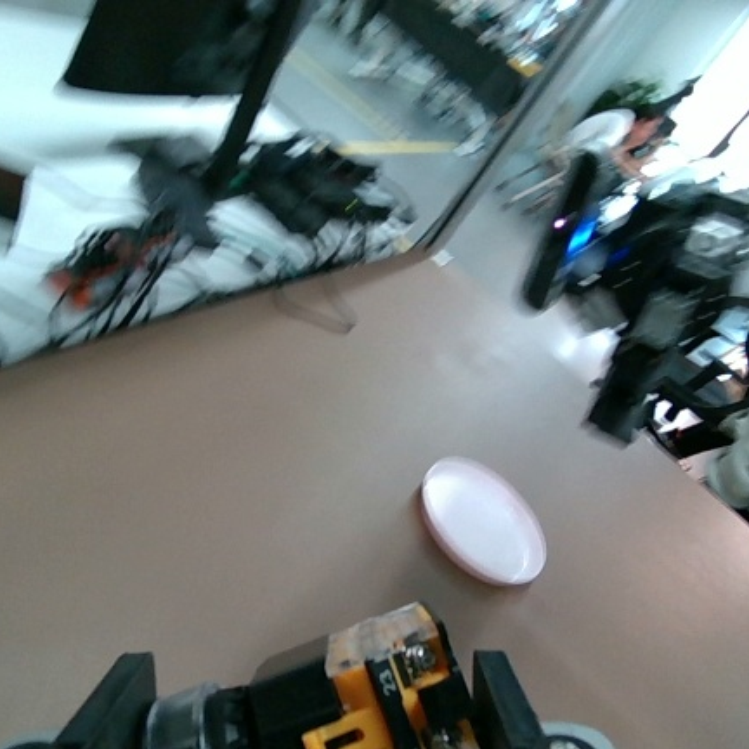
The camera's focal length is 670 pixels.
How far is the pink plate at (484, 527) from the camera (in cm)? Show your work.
Real size ≈ 18.2 cm
Opposite edges: (429, 470), (534, 575)
Apparent size = √((534 − 429)² + (575 − 470)²) = 148 px
Depth = focal length × real size / apparent size = 670 × 18.2 / 148 = 82.4 cm
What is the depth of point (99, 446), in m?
0.625
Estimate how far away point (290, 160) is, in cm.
119.5
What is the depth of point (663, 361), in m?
0.395
